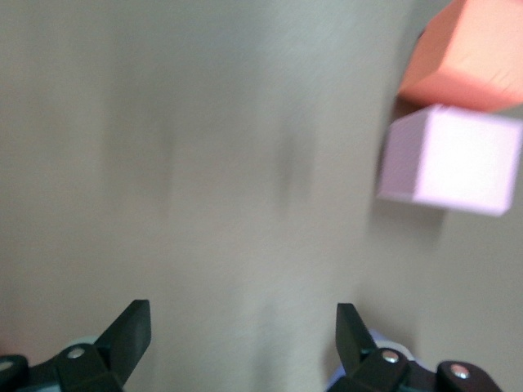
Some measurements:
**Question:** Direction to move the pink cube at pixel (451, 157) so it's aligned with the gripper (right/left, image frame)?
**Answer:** Left

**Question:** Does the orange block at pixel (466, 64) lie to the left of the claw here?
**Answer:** No

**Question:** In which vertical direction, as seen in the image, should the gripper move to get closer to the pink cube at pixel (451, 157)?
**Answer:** Up

